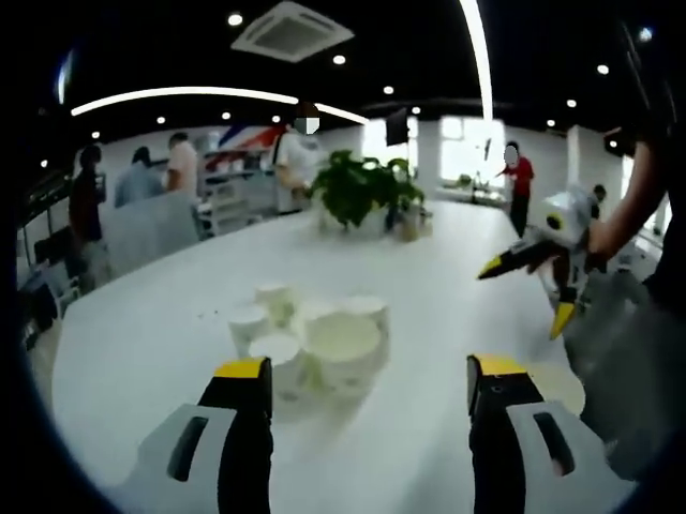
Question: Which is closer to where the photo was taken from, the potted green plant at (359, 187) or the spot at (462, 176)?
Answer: The potted green plant at (359, 187)

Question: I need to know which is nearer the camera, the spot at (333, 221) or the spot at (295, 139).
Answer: The spot at (333, 221)

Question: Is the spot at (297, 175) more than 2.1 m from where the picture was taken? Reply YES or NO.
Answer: NO

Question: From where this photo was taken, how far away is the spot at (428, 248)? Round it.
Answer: Roughly 0.7 m

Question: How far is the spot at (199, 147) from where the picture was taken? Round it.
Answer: Roughly 3.4 m

